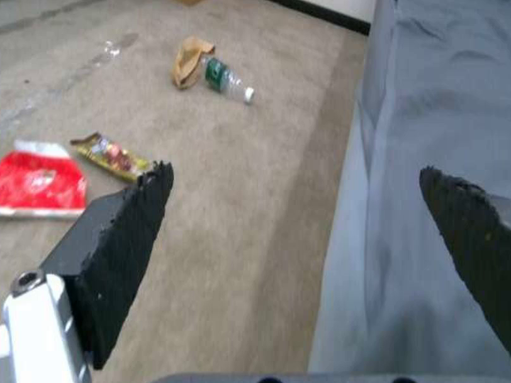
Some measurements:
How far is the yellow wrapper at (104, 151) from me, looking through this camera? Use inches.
From the lens, the yellow wrapper at (104, 151) is about 25.7 in away.
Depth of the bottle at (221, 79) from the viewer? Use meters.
The camera is separated from the bottle at (221, 79) by 0.899 m.
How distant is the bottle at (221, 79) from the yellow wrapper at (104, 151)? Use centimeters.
The distance separating the yellow wrapper at (104, 151) and the bottle at (221, 79) is roughly 36.8 cm.
